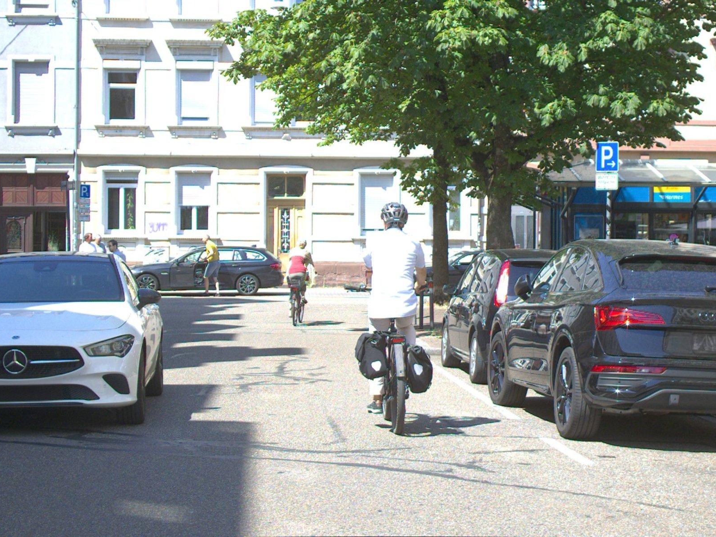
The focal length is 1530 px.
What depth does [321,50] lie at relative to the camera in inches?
1065

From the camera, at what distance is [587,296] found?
40.6 feet

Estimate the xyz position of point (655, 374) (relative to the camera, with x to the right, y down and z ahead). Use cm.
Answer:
(225, 80, 1156)

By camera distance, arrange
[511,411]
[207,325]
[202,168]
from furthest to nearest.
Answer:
[202,168] > [207,325] > [511,411]

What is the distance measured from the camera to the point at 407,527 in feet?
26.5

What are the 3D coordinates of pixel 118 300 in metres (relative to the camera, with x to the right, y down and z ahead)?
(-2.11, 0.28, 13.53)

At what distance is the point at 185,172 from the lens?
50342mm

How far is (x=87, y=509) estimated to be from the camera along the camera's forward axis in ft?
28.4

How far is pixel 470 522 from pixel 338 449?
3046 millimetres

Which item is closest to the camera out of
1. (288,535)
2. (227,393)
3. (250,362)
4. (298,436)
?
(288,535)

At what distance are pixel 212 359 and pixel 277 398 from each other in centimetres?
581

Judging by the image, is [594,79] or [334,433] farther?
[594,79]

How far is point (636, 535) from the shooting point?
26.7 ft

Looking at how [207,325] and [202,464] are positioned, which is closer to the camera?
[202,464]

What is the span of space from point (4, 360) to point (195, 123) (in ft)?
128

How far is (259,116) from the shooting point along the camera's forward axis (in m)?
50.4

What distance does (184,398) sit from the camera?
1517 cm

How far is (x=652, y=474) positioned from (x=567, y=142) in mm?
13528

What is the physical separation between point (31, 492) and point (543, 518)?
3069 mm

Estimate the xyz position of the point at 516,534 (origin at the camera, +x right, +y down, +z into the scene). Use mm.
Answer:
(827, 1376, 7982)

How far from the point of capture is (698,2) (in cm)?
2197

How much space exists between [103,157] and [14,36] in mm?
4802
